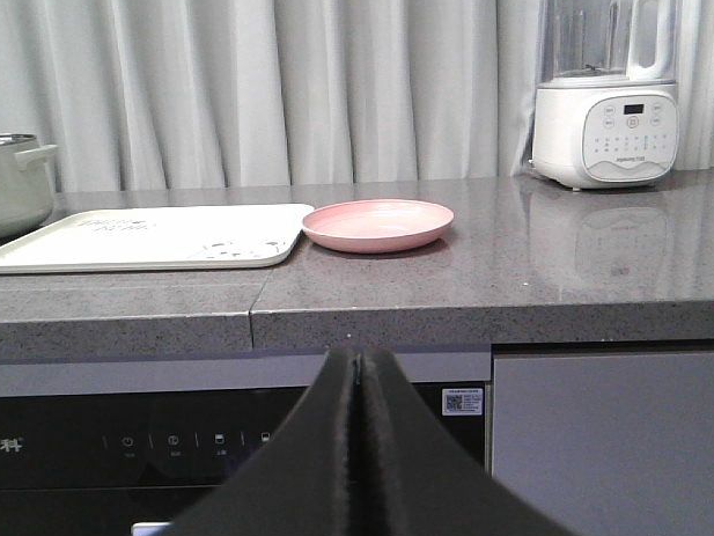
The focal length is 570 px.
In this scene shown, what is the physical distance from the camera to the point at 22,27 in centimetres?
109.0

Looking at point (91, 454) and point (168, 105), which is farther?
point (168, 105)

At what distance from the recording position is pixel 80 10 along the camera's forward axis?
3.503 ft

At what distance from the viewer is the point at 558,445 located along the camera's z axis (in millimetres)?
586

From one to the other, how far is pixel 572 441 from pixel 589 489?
0.061 meters

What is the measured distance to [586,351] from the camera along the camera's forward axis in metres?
0.553

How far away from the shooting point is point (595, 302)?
0.521 meters

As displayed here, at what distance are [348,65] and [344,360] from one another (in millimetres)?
1052

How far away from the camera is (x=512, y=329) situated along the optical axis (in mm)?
533

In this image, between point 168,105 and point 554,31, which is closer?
point 554,31

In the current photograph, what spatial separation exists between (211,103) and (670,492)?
3.168 feet

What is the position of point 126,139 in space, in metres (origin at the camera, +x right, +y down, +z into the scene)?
(-0.463, -0.259, 1.152)

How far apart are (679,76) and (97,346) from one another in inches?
41.60

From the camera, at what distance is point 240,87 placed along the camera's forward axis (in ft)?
3.575

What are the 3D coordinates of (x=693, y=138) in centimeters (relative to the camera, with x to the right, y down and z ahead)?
(63.6, -24.6, 108.1)

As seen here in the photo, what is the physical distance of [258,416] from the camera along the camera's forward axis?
59.0 centimetres

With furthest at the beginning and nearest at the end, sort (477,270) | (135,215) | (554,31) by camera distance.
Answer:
1. (554,31)
2. (135,215)
3. (477,270)

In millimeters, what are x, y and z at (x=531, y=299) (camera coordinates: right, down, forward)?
(163, 29, 536)

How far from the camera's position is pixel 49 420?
597 mm

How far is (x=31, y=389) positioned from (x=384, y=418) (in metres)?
0.602

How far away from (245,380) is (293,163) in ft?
2.164

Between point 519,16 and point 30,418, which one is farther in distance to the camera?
point 519,16

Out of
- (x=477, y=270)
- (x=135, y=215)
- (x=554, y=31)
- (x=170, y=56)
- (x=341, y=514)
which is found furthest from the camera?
(x=170, y=56)
